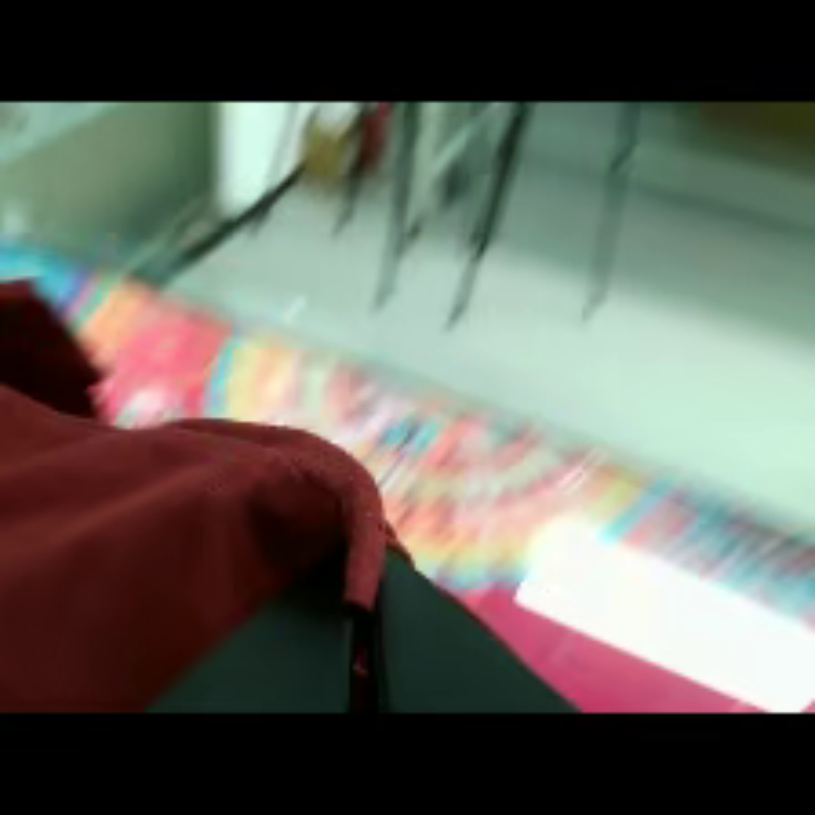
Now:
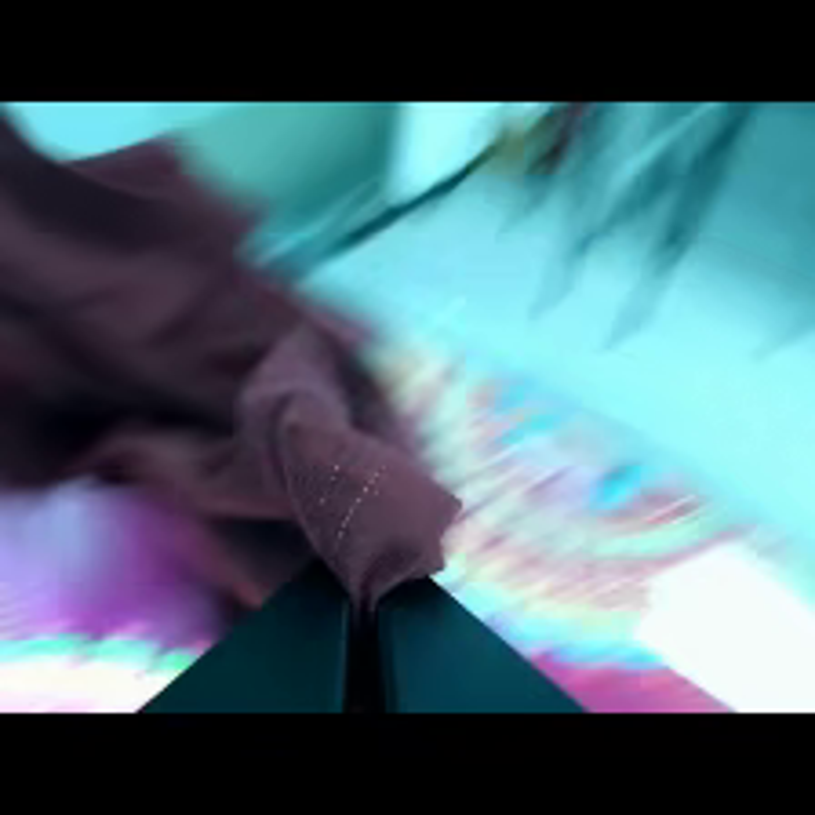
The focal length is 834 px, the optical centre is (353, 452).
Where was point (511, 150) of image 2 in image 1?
[328, 155]
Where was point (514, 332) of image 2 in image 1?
[360, 325]
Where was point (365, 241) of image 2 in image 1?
[204, 255]
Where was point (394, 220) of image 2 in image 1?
[230, 233]
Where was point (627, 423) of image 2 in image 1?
[473, 394]
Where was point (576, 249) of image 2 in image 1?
[404, 242]
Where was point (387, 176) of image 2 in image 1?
[216, 190]
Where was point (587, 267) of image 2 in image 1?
[416, 257]
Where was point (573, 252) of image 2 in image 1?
[401, 246]
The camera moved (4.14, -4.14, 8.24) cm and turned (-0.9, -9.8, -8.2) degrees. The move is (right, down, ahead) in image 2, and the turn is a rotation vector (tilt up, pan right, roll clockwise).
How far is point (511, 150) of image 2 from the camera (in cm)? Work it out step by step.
Match in image 1: (328, 155)
Lens distortion: small
With the camera's turn undone = (328, 155) rotated by (0.9, 9.8, 8.2) degrees = (516, 146)
Shift in x = 516 - 511 = 5 px, too small to triangulate
Depth ≈ 261.7 cm
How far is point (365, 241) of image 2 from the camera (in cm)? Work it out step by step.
Match in image 1: (204, 255)
Lens distortion: small
With the camera's turn undone = (204, 255) rotated by (0.9, 9.8, 8.2) degrees = (378, 235)
Shift in x = 378 - 365 = 13 px
Pixels from centre = 378 - 353 = 25 px
Depth = (focal length × move right - pixels from centre × move ahead) / shift = (834 × 4.14 - 25 × 8.24) / 13 = (3452.76 - 206) / 13 = 3246.76 / 13 = 249.8 cm
